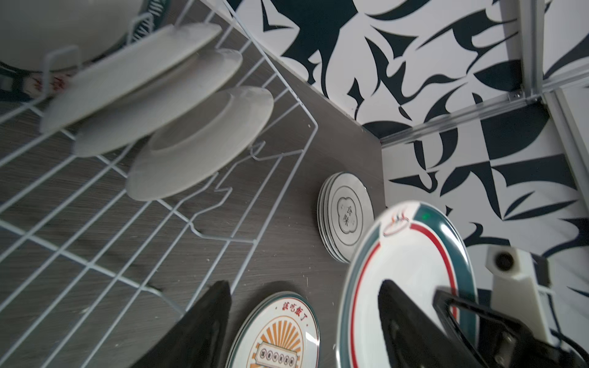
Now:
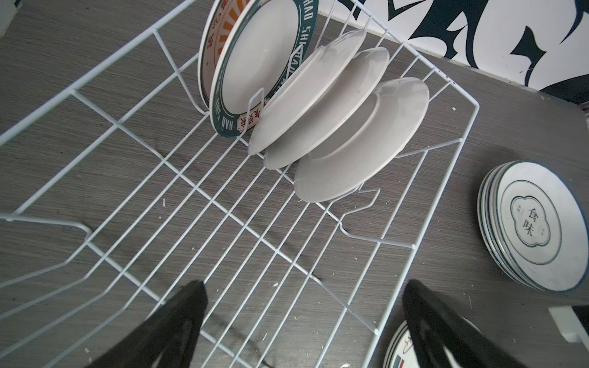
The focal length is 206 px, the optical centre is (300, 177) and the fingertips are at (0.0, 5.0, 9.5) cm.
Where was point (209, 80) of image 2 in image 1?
out of view
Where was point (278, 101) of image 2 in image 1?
[103, 65]
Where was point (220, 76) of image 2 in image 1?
out of view
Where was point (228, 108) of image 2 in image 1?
[5, 60]
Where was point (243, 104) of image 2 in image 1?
[34, 59]
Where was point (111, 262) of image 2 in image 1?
out of view
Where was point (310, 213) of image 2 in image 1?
[152, 214]
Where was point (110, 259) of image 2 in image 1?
out of view
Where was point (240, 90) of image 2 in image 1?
[28, 37]
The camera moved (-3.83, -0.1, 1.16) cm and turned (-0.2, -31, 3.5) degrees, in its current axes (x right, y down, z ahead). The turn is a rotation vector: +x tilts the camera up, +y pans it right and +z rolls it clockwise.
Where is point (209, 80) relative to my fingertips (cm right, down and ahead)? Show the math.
Same point in image 1: out of view, so can't triangulate
Estimated depth ~ 19.2 cm
Right of the camera ~ -8.5 cm
Down from the camera ~ -8.5 cm
From the fingertips = (right, down, depth) - fingertips = (-8.5, -8.5, 19.2) - (0.0, 5.0, 9.5) = (-8.5, -13.5, 9.7) cm
Is that point where the fingertips would close? no
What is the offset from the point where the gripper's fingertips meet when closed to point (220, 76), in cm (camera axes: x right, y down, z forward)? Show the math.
Same point in image 1: out of view, so can't triangulate
Estimated depth ~ 17.6 cm
Right of the camera ~ -6.9 cm
Down from the camera ~ -8.1 cm
From the fingertips = (right, down, depth) - fingertips = (-6.9, -8.1, 17.6) - (0.0, 5.0, 9.5) = (-6.9, -13.1, 8.1) cm
Is that point where the fingertips would close? no
